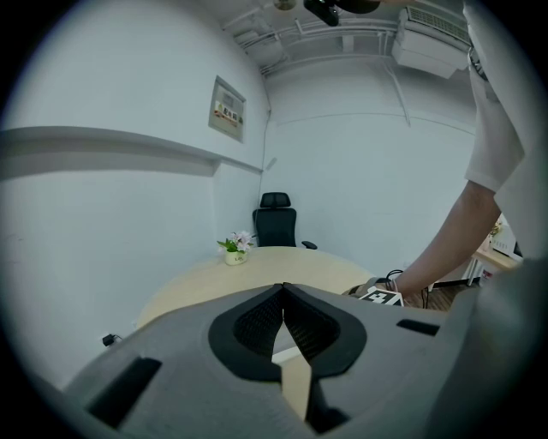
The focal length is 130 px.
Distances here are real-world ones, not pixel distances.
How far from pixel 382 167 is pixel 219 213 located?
174.0cm

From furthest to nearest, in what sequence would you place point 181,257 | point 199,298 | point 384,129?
point 384,129 > point 181,257 > point 199,298

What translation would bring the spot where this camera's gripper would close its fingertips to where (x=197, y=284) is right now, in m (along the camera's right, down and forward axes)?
(-0.370, 0.239, 0.388)

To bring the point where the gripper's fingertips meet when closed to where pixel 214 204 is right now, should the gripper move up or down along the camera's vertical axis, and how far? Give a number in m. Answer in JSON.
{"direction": "up", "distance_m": 0.192}

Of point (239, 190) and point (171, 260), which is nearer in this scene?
point (171, 260)

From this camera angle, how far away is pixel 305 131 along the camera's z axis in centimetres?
139.1

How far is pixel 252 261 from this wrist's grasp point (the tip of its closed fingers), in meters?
0.674

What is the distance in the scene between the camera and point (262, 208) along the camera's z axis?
5.061 ft

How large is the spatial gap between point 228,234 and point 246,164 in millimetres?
737

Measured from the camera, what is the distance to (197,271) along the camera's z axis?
0.608 metres

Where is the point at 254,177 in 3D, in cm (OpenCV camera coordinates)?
(-27.2, -50.6, 150.5)

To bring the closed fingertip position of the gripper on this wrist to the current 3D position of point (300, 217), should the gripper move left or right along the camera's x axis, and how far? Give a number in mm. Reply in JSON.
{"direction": "right", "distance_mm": 284}

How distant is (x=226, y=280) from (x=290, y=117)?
1.876 metres

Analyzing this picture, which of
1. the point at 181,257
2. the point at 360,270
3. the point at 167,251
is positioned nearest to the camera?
the point at 360,270

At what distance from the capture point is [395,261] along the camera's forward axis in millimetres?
1197

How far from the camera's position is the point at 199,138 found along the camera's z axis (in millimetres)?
735

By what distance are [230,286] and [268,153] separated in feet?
5.222

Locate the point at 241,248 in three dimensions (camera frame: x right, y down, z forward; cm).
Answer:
(-18.6, 14.6, 64.3)

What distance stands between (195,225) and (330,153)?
1547mm

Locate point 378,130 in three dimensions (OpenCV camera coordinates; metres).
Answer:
(1.136, -1.007, 1.067)

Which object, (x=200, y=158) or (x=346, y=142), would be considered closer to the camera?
(x=200, y=158)

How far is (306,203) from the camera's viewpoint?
1526mm

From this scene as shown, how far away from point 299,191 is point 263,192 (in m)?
0.487

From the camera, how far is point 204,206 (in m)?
1.003

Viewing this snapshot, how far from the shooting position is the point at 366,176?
1218 millimetres

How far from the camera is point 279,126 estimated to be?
1.494 metres

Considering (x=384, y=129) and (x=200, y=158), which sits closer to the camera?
(x=200, y=158)
